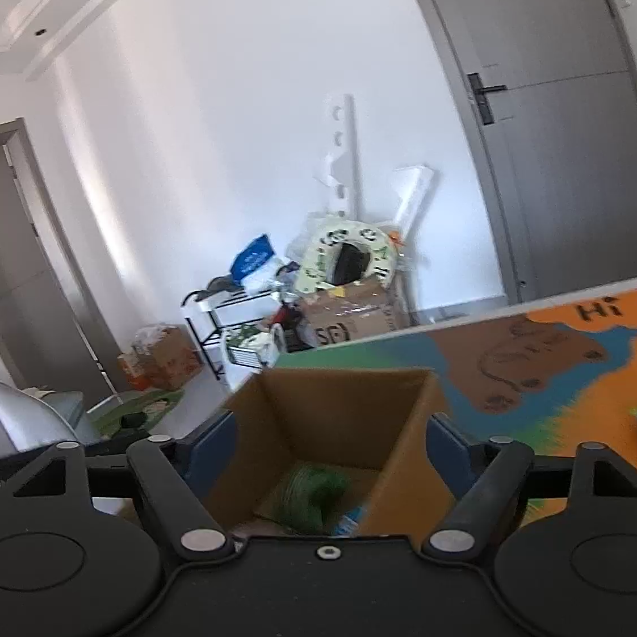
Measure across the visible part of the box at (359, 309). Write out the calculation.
Physical size ~ 38.6 cm
Endpoints: (310, 324), (394, 300)
Size in pixels = sqrt((394 - 310)**2 + (324 - 300)**2) = 87 px
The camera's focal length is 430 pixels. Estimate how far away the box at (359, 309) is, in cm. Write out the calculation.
Distance from the camera = focal length * physical size / size in pixels = 430 * 38.6 / 87 = 190.8 cm
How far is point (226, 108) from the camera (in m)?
1.859
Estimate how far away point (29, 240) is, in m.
2.220
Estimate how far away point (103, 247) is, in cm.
250.1
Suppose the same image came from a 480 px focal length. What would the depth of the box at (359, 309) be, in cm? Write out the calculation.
Distance from the camera = focal length * physical size / size in pixels = 480 * 38.6 / 87 = 213.0 cm
